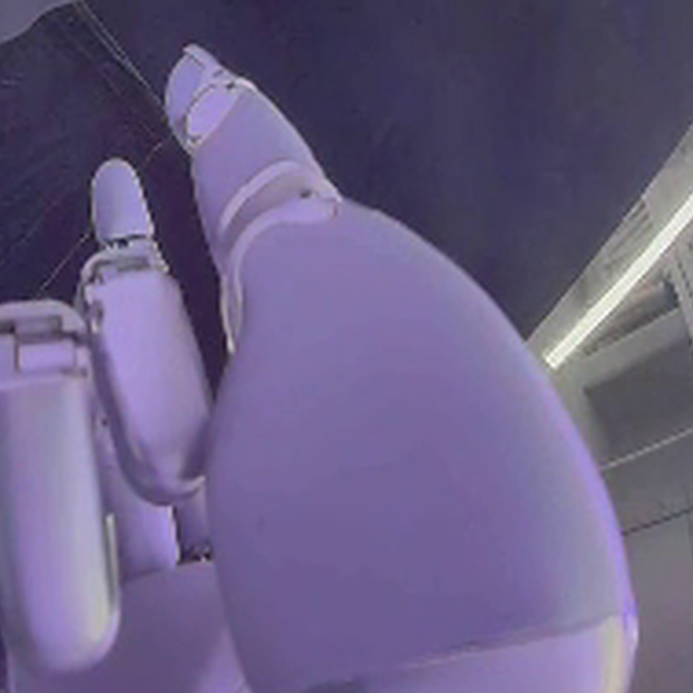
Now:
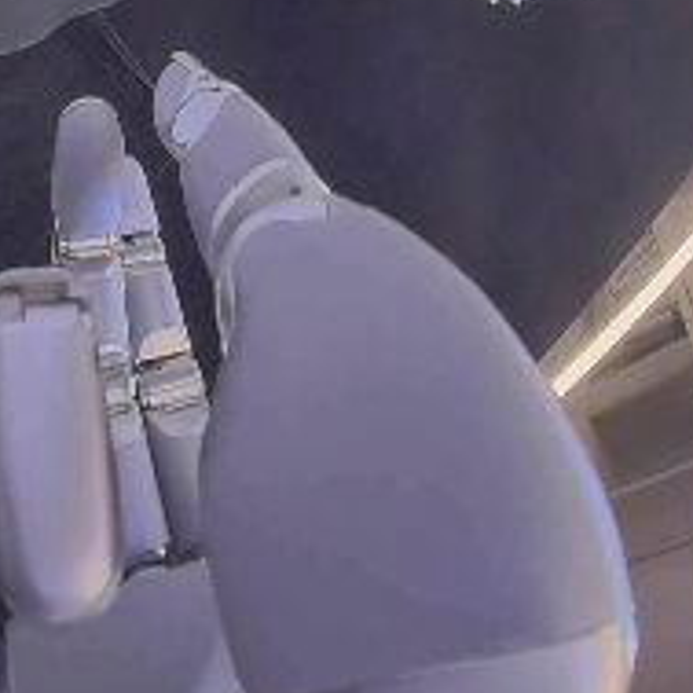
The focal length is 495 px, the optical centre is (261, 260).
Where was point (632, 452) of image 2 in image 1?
[626, 424]
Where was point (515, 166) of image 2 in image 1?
[502, 141]
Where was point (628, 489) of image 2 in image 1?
[623, 460]
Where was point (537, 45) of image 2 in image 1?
[522, 19]
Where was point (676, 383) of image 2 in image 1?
[669, 353]
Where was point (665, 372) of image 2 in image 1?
[658, 343]
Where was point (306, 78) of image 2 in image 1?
[291, 60]
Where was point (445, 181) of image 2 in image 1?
[433, 157]
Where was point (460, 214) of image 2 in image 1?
[448, 190]
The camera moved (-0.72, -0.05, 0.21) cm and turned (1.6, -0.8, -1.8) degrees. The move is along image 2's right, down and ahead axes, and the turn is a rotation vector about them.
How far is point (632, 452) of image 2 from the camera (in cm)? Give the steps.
Match in image 1: (626, 424)
Lens distortion: too large to triangulate
Depth ≈ 216.1 cm
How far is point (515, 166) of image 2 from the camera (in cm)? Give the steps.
Match in image 1: (502, 141)
Lens distortion: too large to triangulate
Depth ≈ 94.1 cm
